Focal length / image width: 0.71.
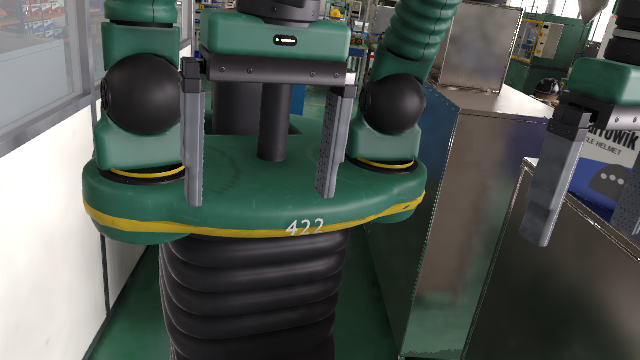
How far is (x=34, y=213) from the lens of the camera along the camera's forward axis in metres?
1.46

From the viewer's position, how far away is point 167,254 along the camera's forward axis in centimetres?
79.2

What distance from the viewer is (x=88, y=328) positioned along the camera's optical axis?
1.99 meters

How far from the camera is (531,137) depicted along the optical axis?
1.71 m

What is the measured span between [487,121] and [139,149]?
53.64 inches

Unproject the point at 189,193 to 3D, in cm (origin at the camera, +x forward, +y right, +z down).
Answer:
(37.7, -10.7, 1.1)

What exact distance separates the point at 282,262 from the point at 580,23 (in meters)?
8.64

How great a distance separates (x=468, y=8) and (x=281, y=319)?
1597 mm

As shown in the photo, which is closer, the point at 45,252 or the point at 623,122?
the point at 623,122

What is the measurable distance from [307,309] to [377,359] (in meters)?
1.53

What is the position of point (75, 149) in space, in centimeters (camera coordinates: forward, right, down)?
(170.2, -90.4, -11.3)

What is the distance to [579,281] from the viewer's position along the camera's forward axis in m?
0.94

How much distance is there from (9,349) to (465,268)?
1.65 metres

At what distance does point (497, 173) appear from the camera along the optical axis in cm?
176.7

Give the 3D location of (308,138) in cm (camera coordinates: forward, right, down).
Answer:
(88.9, -2.2, -8.0)

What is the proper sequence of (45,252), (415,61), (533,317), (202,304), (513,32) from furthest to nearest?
(513,32) → (45,252) → (533,317) → (202,304) → (415,61)

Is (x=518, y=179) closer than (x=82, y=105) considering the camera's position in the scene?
Yes

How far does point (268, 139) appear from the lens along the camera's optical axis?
73.9cm

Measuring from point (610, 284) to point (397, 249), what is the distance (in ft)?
4.83

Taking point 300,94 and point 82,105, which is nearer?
point 82,105

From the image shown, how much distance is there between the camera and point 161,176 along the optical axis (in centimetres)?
63.9

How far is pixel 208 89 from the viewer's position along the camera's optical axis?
676.5 cm

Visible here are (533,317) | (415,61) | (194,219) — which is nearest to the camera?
(194,219)
